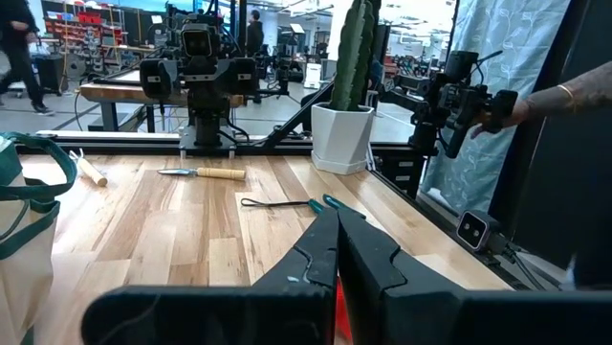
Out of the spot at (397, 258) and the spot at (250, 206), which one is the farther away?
The spot at (250, 206)
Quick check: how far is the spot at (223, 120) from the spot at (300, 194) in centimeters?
About 30.0 centimetres
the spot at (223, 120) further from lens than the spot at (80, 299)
Yes
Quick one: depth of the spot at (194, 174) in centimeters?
About 61.8 centimetres
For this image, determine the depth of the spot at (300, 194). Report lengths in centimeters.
About 58.1 centimetres
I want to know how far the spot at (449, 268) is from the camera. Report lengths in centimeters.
About 41.1 centimetres
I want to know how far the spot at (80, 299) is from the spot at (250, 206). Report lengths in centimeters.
About 26.1 centimetres
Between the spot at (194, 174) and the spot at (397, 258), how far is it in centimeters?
About 60.2 centimetres
